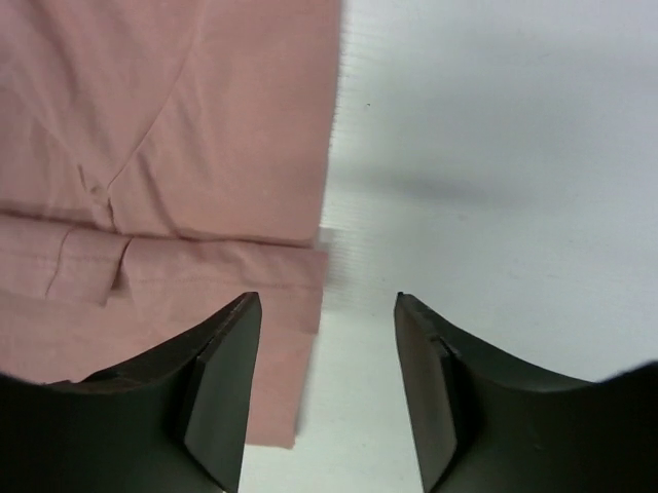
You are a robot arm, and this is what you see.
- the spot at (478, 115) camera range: 225mm
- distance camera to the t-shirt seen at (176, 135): 231mm
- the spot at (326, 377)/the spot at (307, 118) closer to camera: the spot at (307, 118)
